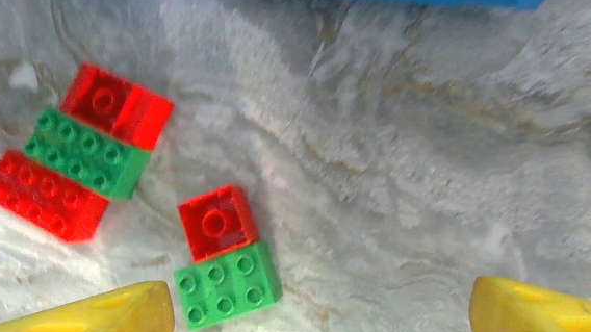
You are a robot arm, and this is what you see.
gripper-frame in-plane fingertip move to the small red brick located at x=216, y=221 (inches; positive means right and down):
(-2.1, 2.1)
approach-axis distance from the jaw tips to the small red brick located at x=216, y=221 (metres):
0.106
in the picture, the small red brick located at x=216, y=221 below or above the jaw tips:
above
